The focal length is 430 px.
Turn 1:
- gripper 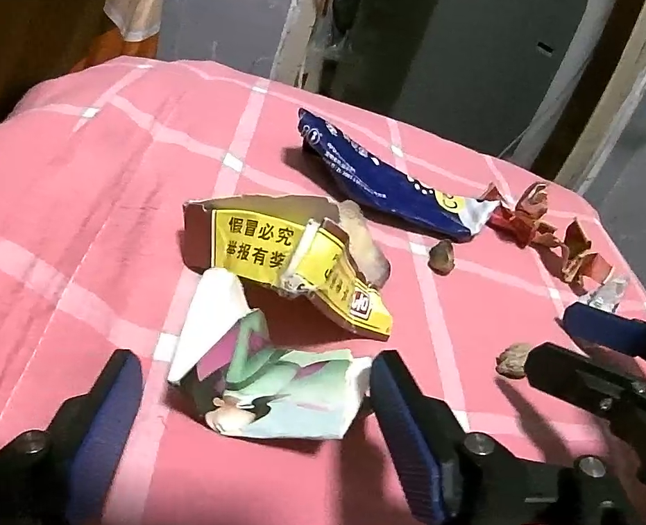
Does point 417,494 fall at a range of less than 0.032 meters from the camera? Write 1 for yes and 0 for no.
0

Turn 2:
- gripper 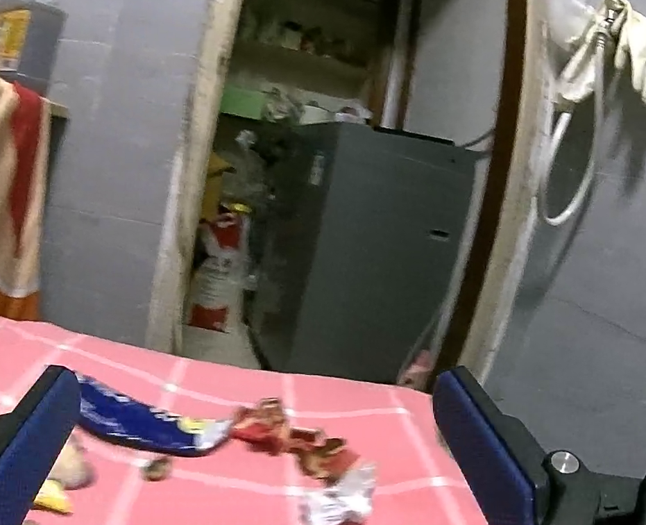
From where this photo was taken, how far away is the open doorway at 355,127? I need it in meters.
1.102 meters

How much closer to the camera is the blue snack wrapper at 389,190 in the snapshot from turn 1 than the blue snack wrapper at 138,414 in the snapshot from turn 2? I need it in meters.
0.046 meters

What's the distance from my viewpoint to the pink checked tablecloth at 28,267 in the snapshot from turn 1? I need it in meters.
0.104 meters

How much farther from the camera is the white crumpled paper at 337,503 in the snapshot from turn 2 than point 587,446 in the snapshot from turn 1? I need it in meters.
0.076 meters

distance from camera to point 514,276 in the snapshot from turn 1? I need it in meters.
0.246 meters

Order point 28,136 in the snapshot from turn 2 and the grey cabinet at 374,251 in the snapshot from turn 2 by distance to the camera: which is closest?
Point 28,136 in the snapshot from turn 2

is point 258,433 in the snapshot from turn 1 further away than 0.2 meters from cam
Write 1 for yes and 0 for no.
0

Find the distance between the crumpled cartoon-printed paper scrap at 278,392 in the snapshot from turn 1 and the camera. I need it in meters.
0.115 meters

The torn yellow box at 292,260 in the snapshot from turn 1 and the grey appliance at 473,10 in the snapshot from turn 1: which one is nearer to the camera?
The torn yellow box

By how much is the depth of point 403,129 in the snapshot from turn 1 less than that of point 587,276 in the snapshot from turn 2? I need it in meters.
0.482 meters

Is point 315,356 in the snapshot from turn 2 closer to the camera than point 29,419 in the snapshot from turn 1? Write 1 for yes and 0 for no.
0

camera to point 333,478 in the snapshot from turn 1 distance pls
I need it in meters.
0.115 meters

